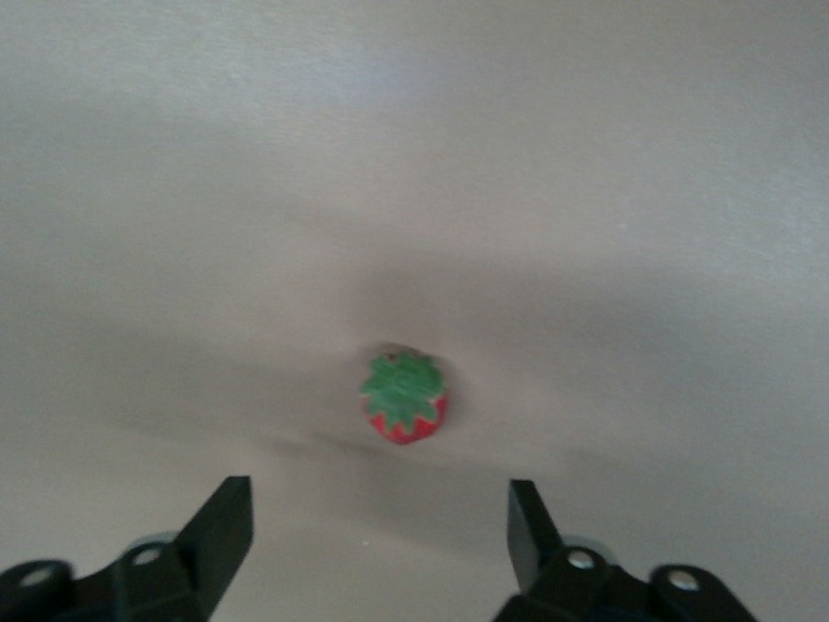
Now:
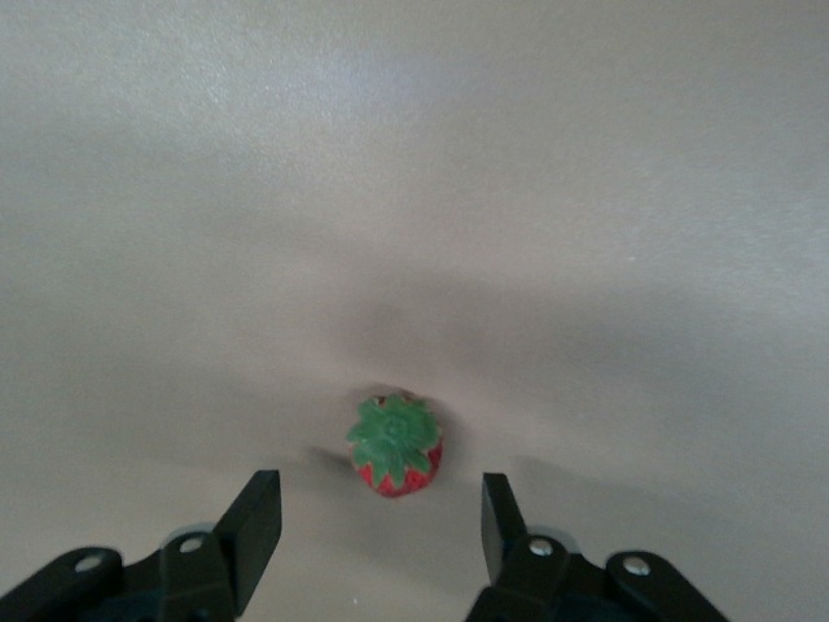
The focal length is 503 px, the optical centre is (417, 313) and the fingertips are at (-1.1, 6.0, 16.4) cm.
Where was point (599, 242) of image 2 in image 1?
[592, 211]
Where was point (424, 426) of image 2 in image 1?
[431, 379]
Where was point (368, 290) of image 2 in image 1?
[376, 257]
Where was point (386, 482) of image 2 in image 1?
[397, 429]
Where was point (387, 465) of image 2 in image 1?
[398, 414]
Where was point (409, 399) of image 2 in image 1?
[417, 356]
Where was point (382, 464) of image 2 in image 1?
[393, 413]
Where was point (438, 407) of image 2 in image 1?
[444, 363]
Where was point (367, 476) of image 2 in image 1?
[378, 424]
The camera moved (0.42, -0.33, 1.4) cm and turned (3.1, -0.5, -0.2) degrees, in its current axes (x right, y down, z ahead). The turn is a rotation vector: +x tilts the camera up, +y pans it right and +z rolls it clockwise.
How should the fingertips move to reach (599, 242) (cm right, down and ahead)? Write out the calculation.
In image 1: (592, 211)
Lens distortion: small
Corrected for the turn = (592, 211) rotated by (-3.1, 0.5, 0.2) degrees = (596, 239)
Disparity in x = 596 − 599 = -3 px, too small to triangulate
Depth ≈ 16.2 cm
Right of the camera = (x − centre x) × depth ÷ focal length = (599 − 417) × 16.2 ÷ 503 = 5.9 cm
Down from the camera = (y − centre y) × depth ÷ focal length = (242 − 313) × 16.2 ÷ 503 = -2.3 cm
From the fingertips = (right, down, depth) − fingertips = (5.9, -2.3, 16.2) − (-1.1, 6.0, 16.4) = (7.0, -8.3, -0.2) cm
If I closed now, would that point be between the fingertips? no
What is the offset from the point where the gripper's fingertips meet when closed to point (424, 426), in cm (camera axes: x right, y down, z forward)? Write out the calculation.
In image 1: (431, 379)
Lens distortion: small
Corrected for the turn = (431, 379) rotated by (-3.1, 0.5, 0.2) degrees = (435, 407)
Disparity in y = 407 − 426 = -19 px
Pixels from centre = 407 − 313 = 94 px
Depth = (focal length × move down − pixels from centre × move ahead) ÷ disparity = (503 × (-0.33) − 94 × 1.4) ÷ (-19) = (-165.99 − 131.6) ÷ (-19) = -297.59 ÷ (-19) = 15.7 cm
Right of the camera = (x − centre x) × depth ÷ focal length = (424 − 417) × 15.7 ÷ 503 = 0.2 cm
Down from the camera = (y − centre y) × depth ÷ focal length = (426 − 313) × 15.7 ÷ 503 = 3.5 cm
From the fingertips = (right, down, depth) − fingertips = (0.2, 3.5, 15.7) − (-1.1, 6.0, 16.4) = (1.3, -2.5, -0.7) cm
If I closed now, would that point be between the fingertips? no
